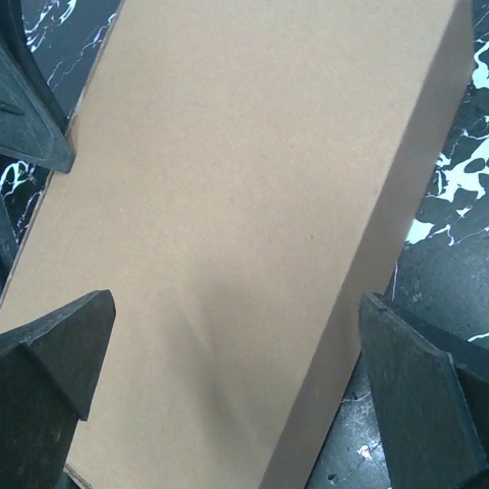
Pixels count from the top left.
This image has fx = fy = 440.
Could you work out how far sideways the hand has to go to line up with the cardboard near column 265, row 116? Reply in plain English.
Approximately 1.3 cm to the right.
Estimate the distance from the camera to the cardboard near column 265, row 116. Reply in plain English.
Roughly 19.1 cm.
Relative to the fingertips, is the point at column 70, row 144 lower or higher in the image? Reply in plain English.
In the image, the point at column 70, row 144 appears higher than the fingertips.
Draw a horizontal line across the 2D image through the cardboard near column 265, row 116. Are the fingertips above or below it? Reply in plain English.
The fingertips appear below the cardboard near column 265, row 116 in the 2D image.
